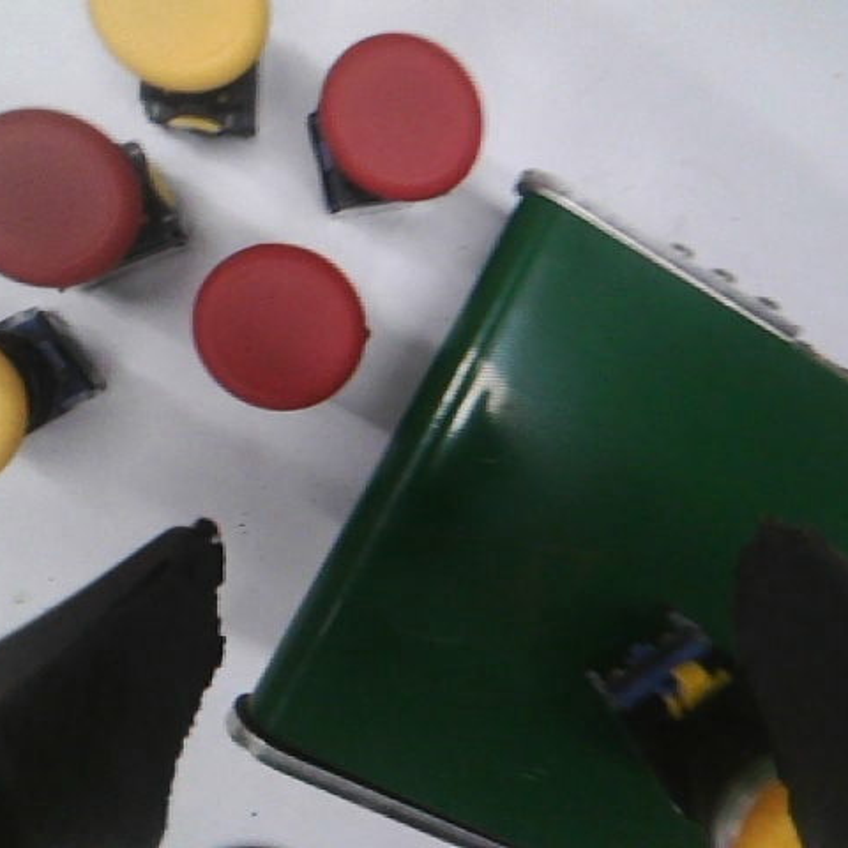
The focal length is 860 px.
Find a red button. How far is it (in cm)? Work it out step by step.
Position in the image: (45, 193)
Edges: (12, 275), (75, 118)
Span in pixels = sqrt((75 - 12)**2 + (275 - 118)**2) = 169 px
Real span ~ 3.6 cm
Depth = focal length * real span / span in pixels = 860 * 3.6 / 169 = 18.3 cm
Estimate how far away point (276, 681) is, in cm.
21.2
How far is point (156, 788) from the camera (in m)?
0.096
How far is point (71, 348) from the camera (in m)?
0.248
